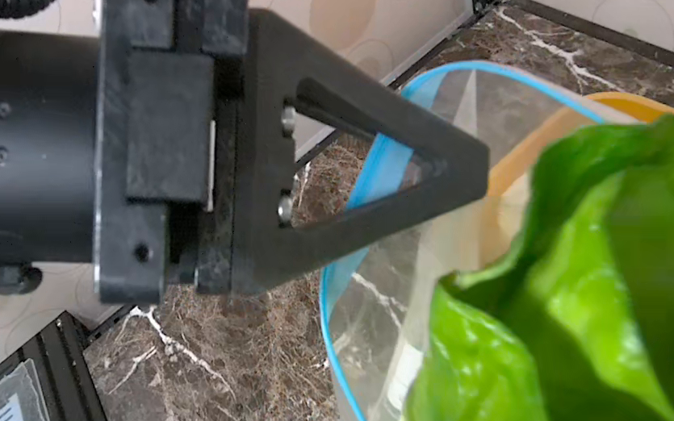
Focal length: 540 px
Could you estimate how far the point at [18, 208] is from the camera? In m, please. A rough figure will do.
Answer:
0.12 metres.
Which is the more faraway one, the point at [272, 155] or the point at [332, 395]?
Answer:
The point at [332, 395].
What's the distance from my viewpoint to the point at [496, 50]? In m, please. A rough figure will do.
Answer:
0.73 metres.
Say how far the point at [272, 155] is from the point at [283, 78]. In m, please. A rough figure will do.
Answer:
0.02 metres.
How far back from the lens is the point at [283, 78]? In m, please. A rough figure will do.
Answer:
0.13 metres.
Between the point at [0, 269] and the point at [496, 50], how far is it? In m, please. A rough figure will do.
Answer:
0.70 metres.
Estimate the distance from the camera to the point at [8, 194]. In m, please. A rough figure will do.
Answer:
0.11 metres.
